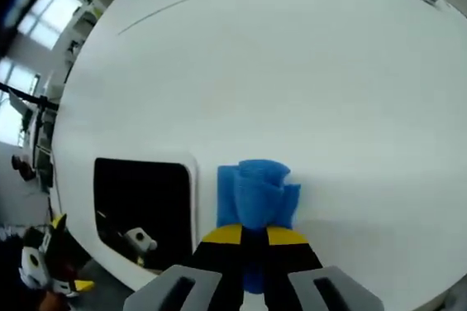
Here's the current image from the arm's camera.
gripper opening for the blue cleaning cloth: 56 mm
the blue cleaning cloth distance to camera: 101 mm
